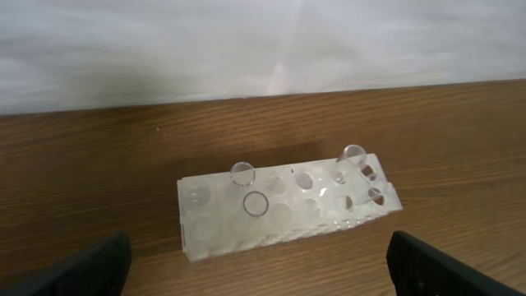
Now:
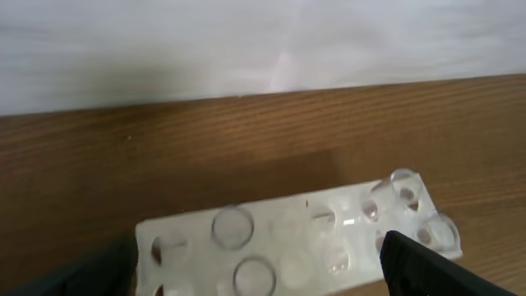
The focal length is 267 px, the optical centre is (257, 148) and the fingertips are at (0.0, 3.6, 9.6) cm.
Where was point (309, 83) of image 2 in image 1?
[301, 88]
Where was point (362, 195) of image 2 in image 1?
[331, 166]
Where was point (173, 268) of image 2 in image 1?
[202, 207]
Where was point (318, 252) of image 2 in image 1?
[299, 202]
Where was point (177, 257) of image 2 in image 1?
[205, 200]
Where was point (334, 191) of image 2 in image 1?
[311, 163]
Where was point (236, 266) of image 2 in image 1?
[245, 195]
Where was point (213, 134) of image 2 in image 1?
[223, 127]
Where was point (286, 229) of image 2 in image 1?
[277, 186]
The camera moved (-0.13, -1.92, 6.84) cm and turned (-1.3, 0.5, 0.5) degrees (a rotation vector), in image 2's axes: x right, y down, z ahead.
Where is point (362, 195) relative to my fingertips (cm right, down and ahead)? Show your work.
In image 1: (331, 166)
Lens distortion: small
Without the rotation = (331, 166) rotated by (1.3, -0.5, -0.5) degrees = (329, 159)
Shift in y = 159 - 195 = -36 px
Pixels from centre = 159 - 148 = 11 px
Depth = (focal length * move down - pixels from centre * move ahead) / shift = (267 * (-1.92) - 11 * 6.84) / (-36) = (-512.64 - 75.24) / (-36) = -587.88 / (-36) = 16.3 cm
Right of the camera = (x - centre x) * depth / focal length = (362 - 257) * 16.3 / 267 = 6.4 cm
Down from the camera = (y - centre y) * depth / focal length = (195 - 148) * 16.3 / 267 = 2.9 cm
From the fingertips = (right, down, depth) - fingertips = (6.4, 2.9, 16.3) - (0.0, 3.6, 9.6) = (6.4, -0.7, 6.7) cm
If I closed now, would that point be between the fingertips? no
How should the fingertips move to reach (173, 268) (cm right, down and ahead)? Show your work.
In image 1: (202, 207)
Lens distortion: small
Without the rotation = (202, 207) rotated by (1.3, -0.5, -0.5) degrees = (200, 201)
Shift in y = 201 - 268 = -67 px
Pixels from centre = 201 - 148 = 53 px
Depth = (focal length * move down - pixels from centre * move ahead) / shift = (267 * (-1.92) - 53 * 6.84) / (-67) = (-512.64 - 362.52) / (-67) = -875.16 / (-67) = 13.1 cm
Right of the camera = (x - centre x) * depth / focal length = (173 - 257) * 13.1 / 267 = -4.1 cm
Down from the camera = (y - centre y) * depth / focal length = (268 - 148) * 13.1 / 267 = 5.9 cm
From the fingertips = (right, down, depth) - fingertips = (-4.1, 5.9, 13.1) - (0.0, 3.6, 9.6) = (-4.1, 2.3, 3.5) cm
If I closed now, would that point be between the fingertips? no
